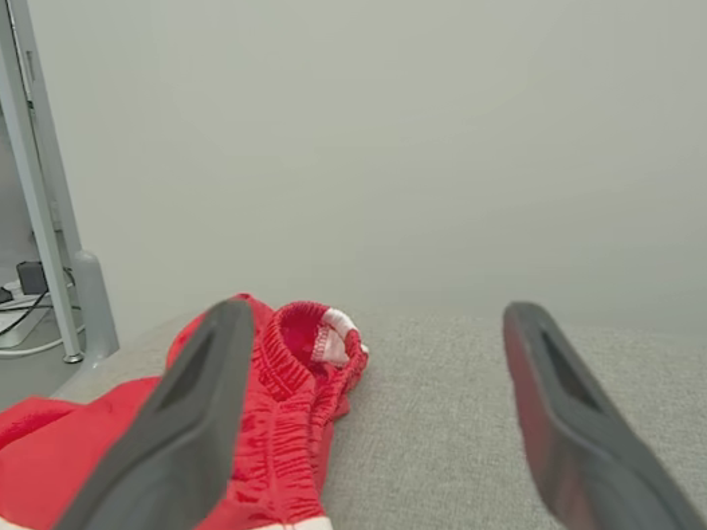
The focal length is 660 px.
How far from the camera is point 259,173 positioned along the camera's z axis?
0.789 metres

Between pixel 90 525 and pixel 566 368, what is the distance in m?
0.060

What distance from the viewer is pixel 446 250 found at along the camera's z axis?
2.443ft

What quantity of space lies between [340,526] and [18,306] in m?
1.204

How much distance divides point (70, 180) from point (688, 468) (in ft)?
2.729

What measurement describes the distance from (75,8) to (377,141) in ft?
1.279

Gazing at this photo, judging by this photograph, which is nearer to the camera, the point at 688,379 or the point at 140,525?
the point at 140,525

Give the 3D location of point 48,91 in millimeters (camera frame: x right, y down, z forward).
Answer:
(-378, -216, 850)

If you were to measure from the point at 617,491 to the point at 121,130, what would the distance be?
2.780 ft

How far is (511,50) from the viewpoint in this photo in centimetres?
63.5

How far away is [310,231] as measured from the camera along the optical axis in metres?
0.798

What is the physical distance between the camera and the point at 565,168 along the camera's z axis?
26.01 inches

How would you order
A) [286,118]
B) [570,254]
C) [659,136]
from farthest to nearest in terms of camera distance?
[286,118]
[570,254]
[659,136]

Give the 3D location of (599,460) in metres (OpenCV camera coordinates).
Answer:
(0.028, 0.022, 0.072)

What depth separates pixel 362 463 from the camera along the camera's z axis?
30.7 centimetres

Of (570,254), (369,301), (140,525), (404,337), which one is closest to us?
(140,525)

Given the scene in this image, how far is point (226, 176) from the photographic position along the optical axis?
0.807 meters

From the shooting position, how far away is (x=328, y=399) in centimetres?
31.2

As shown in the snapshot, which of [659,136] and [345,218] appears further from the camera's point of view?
[345,218]

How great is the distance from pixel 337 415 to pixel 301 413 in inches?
2.33

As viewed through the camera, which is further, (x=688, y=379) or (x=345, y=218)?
(x=345, y=218)

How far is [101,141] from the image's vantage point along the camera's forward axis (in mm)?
852

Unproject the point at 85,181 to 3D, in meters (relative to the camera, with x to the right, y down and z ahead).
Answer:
(-0.349, -0.108, 0.889)
